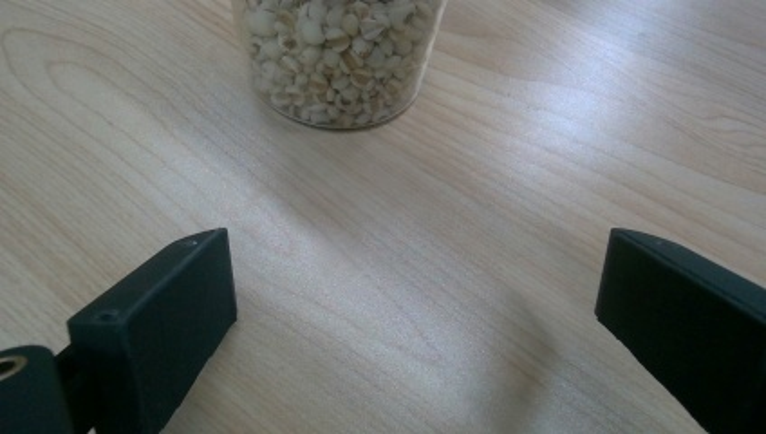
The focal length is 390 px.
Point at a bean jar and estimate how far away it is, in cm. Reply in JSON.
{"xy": [338, 62], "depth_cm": 11.2}
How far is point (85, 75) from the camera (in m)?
0.132
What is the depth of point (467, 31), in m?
0.173
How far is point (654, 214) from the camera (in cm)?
13.9
